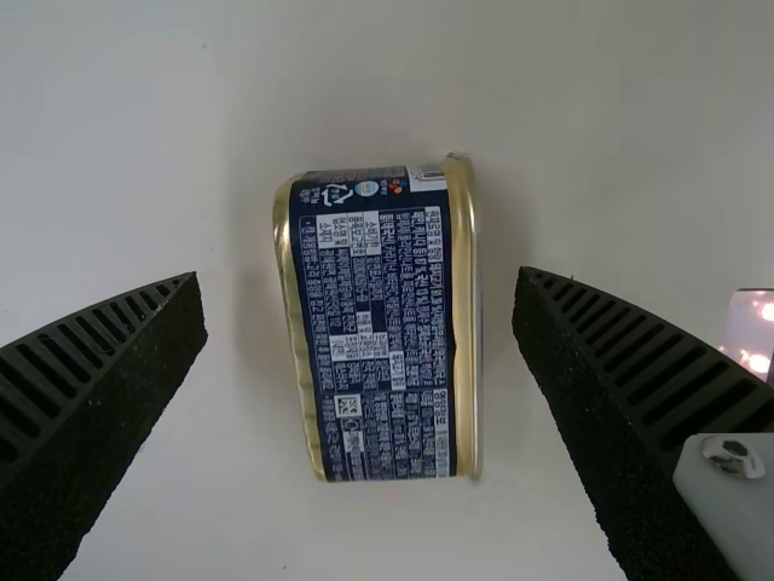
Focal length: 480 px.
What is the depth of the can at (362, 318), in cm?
12.4
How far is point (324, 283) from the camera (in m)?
0.118
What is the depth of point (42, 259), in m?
0.161
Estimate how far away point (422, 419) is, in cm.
13.0
